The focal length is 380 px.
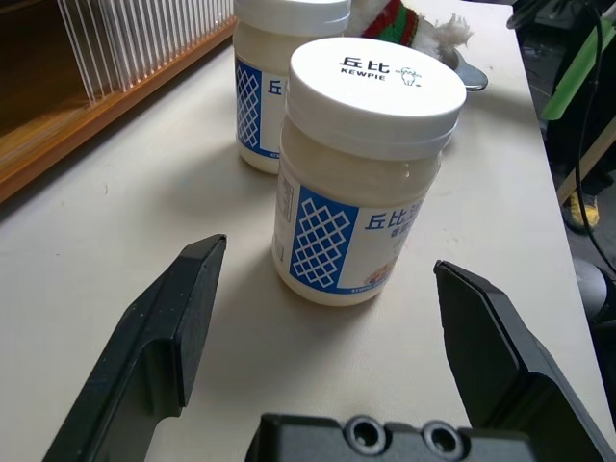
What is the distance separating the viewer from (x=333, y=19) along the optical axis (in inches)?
7.37

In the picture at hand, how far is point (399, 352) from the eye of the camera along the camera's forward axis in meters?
0.16

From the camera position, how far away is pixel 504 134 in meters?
0.31

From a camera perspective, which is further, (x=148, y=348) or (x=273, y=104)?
(x=273, y=104)

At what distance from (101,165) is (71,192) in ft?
0.09

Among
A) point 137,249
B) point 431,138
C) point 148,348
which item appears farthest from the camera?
point 137,249

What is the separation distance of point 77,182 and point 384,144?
18.8cm

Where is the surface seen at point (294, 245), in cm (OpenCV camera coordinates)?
(-0.5, 0.6, 15.6)

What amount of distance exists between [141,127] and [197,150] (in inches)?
1.90

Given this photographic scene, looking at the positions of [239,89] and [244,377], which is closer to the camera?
[244,377]

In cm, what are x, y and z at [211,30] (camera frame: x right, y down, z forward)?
(-8.7, -18.2, 34.0)

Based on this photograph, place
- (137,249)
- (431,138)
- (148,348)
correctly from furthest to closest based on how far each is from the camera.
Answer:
(137,249)
(431,138)
(148,348)

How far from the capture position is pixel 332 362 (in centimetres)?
15.8

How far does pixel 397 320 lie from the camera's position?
17.4 centimetres

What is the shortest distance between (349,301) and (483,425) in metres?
0.09

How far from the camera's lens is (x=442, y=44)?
0.32 m

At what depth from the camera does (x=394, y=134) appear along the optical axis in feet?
0.38

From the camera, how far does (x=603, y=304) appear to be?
13.49 inches

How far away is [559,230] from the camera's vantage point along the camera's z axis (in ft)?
0.77

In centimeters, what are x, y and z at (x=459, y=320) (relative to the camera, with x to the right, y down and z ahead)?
(3.8, 2.2, 9.5)

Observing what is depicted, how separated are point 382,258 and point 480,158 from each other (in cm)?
17.7

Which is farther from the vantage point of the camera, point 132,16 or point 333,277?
point 132,16

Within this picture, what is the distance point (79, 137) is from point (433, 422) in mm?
245
